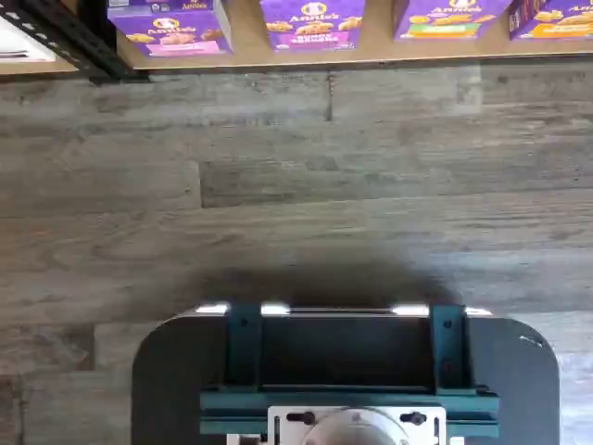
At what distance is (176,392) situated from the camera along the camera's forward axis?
648 millimetres

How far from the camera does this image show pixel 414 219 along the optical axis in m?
0.98

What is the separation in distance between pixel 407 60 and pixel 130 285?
616 mm

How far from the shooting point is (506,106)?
3.237 feet

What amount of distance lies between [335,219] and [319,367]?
0.38 m

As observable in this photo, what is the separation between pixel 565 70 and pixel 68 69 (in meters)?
0.85

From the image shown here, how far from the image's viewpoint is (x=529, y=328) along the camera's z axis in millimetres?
656

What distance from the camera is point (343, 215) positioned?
0.99 meters

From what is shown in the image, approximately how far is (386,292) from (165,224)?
411 mm

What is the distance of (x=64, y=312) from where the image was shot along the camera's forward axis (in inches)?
39.39

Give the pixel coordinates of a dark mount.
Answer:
(347, 380)

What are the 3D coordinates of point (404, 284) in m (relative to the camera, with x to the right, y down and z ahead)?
(0.176, 0.091, 0.983)

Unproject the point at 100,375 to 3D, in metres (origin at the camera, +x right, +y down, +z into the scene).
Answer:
(-0.362, 0.252, 0.998)

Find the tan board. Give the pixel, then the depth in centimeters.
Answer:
(243, 50), 92.7 centimeters

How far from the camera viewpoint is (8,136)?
1005 mm

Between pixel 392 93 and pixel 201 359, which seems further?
pixel 392 93

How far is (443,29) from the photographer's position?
0.86 meters

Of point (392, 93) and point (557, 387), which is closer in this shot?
point (557, 387)
